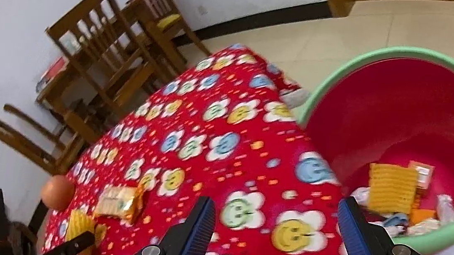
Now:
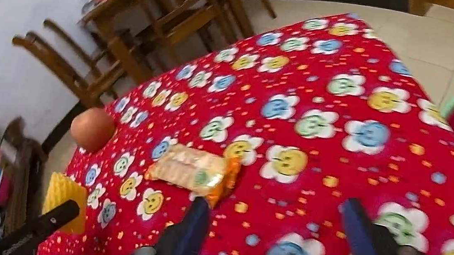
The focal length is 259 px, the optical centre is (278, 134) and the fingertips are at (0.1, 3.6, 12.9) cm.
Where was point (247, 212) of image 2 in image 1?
[150, 222]
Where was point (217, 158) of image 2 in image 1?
[129, 189]
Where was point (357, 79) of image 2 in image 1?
[224, 102]
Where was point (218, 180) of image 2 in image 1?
[130, 204]
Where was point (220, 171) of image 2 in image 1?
[131, 197]
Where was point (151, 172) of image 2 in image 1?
[95, 211]
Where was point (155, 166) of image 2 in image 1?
[97, 206]
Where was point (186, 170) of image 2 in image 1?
[112, 202]
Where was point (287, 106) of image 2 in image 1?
[176, 139]
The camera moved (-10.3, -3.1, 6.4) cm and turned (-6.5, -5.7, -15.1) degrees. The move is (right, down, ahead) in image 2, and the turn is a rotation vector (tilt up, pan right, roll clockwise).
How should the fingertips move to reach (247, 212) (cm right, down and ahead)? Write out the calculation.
Same point in image 1: (150, 222)
Lens distortion: too large to triangulate
Depth ≈ 19.6 cm
Right of the camera ≈ -2.5 cm
Down from the camera ≈ 6.2 cm
From the fingertips = (right, down, depth) − fingertips = (-2.5, 6.2, 19.6) − (0.1, 3.6, 12.9) = (-2.6, 2.6, 6.7) cm
Would the fingertips close on that exact spot? no
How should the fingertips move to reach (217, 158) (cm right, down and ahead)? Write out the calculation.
Same point in image 1: (129, 189)
Lens distortion: too large to triangulate
Depth ≈ 21.9 cm
Right of the camera ≈ -5.3 cm
Down from the camera ≈ 2.1 cm
From the fingertips = (right, down, depth) − fingertips = (-5.3, 2.1, 21.9) − (0.1, 3.6, 12.9) = (-5.4, -1.5, 9.0) cm
Would the fingertips close on that exact spot? no
